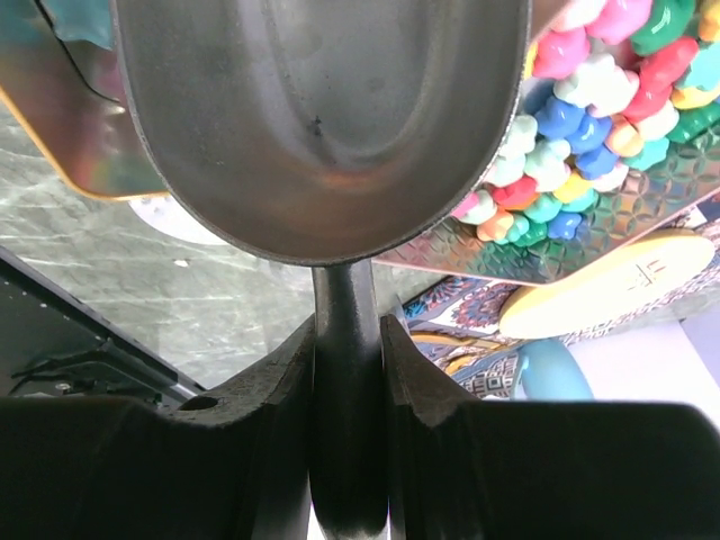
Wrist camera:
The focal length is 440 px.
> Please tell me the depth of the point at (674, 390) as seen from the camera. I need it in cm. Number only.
67.7
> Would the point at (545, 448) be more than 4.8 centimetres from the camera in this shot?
no
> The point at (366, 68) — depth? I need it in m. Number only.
0.111
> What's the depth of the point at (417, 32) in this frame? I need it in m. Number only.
0.102
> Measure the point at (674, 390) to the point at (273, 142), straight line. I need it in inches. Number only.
30.8
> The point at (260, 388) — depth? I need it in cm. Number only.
8.3
